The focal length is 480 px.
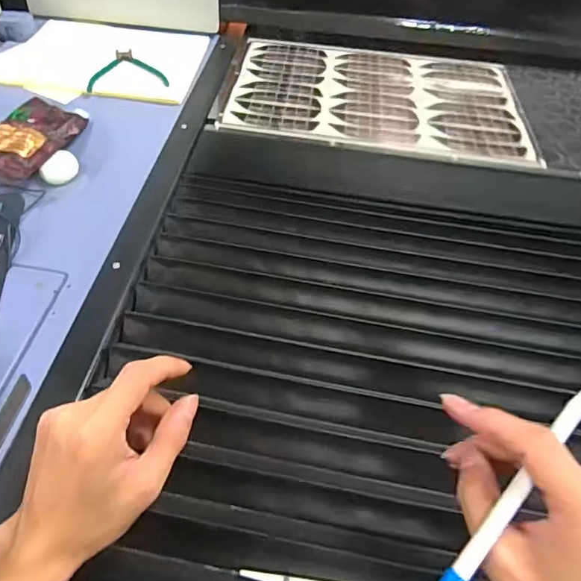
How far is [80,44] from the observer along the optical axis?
30.30 inches

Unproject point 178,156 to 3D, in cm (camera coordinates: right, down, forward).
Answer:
(-15.0, -17.9, 62.4)

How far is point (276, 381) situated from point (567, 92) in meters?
0.723

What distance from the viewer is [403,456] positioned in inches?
16.19

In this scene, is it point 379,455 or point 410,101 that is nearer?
point 379,455

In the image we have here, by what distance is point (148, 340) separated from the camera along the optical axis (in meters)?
0.455

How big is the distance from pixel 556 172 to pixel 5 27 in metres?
0.919

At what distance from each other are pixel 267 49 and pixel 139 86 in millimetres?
265

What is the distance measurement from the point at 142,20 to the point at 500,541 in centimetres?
94.2

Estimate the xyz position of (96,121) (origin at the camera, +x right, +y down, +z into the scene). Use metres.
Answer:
(-0.286, -0.250, 0.668)

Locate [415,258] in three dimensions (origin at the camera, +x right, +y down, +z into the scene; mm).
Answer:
(141, -39, 572)

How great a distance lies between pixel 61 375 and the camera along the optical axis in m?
0.418

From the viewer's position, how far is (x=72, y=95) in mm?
713

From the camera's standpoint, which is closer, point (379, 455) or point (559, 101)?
point (379, 455)

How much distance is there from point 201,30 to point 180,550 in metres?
0.841

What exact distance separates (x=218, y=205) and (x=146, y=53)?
39.0 centimetres

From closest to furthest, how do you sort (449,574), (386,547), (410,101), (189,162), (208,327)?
(449,574) → (386,547) → (208,327) → (189,162) → (410,101)

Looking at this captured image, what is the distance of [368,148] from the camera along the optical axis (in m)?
0.665

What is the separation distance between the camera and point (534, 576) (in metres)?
0.276

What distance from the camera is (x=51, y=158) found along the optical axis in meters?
0.604

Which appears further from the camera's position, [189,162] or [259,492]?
[189,162]

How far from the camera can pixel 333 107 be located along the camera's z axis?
0.739 m

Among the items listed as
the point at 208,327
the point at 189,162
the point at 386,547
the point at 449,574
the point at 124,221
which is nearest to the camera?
the point at 449,574
